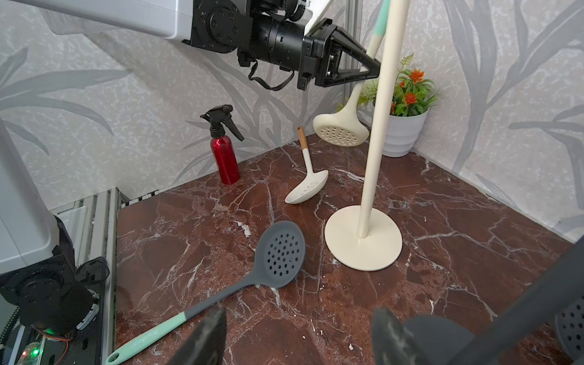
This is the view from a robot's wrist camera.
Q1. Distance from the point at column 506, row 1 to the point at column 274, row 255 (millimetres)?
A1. Roughly 570mm

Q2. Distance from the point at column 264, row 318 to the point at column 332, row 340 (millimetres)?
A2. Roughly 102mm

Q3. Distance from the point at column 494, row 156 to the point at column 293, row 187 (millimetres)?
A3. Roughly 433mm

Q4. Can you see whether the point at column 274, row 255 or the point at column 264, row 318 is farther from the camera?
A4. The point at column 274, row 255

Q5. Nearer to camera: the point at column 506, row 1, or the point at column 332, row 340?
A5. The point at column 332, row 340

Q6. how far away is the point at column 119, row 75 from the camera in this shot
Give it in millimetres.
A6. Roughly 523mm

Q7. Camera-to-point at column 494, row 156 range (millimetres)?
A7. Roughly 505mm

